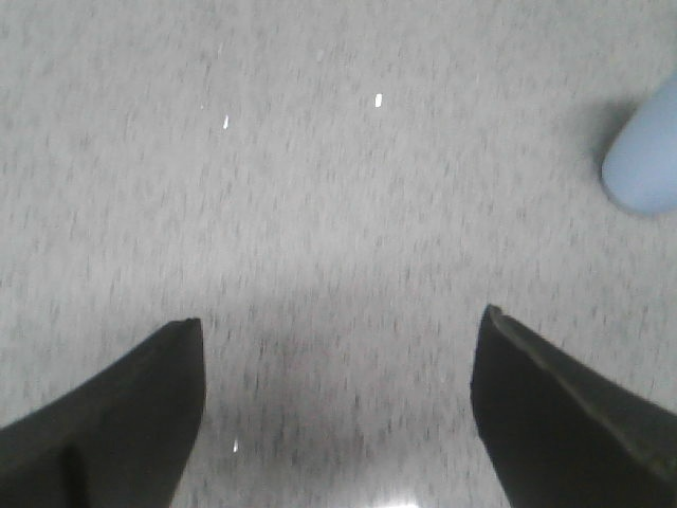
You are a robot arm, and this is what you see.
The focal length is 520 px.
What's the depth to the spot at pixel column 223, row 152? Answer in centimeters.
31.5 centimeters, roughly.
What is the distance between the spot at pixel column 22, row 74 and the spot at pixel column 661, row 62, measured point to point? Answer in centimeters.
Just about 44.6 centimeters.
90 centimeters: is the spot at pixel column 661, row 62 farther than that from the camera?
No
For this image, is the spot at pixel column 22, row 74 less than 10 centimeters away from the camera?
No
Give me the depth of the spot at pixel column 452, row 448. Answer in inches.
10.4 inches.
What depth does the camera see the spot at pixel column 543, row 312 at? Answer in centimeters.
I'd estimate 30.0 centimeters.
